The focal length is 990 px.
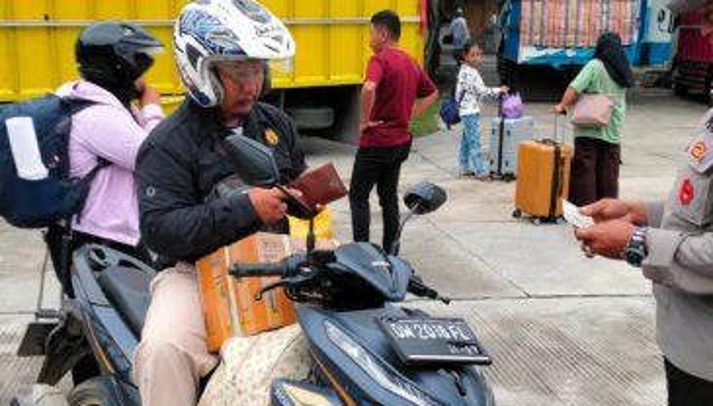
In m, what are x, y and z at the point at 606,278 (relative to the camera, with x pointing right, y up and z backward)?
(1.72, -0.52, -6.92)

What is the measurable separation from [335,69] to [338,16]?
66 cm

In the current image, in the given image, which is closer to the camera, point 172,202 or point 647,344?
point 172,202

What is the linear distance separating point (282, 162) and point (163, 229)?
1.75 feet

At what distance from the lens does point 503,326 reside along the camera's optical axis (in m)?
5.86

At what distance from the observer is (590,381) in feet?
16.3

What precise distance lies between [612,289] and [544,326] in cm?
99

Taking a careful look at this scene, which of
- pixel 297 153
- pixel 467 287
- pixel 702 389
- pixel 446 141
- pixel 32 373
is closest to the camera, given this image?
pixel 702 389

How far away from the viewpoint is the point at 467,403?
2.27 meters

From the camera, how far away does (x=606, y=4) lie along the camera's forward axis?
2039 cm

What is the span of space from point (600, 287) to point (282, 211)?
178 inches

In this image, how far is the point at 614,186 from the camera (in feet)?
28.2

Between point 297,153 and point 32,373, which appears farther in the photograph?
point 32,373

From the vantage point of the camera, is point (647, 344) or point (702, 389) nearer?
point (702, 389)

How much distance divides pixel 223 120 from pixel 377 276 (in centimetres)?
78

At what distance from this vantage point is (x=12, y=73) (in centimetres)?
1063

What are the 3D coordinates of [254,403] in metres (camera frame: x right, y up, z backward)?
(-0.26, -0.51, -2.50)

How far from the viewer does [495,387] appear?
16.0ft

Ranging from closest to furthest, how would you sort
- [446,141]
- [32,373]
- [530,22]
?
[32,373], [446,141], [530,22]

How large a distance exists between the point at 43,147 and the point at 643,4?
23695mm

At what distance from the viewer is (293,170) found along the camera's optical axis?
3.15 meters

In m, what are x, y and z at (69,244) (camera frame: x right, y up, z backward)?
(-1.22, -0.18, -4.13)

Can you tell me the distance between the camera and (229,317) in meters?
2.65
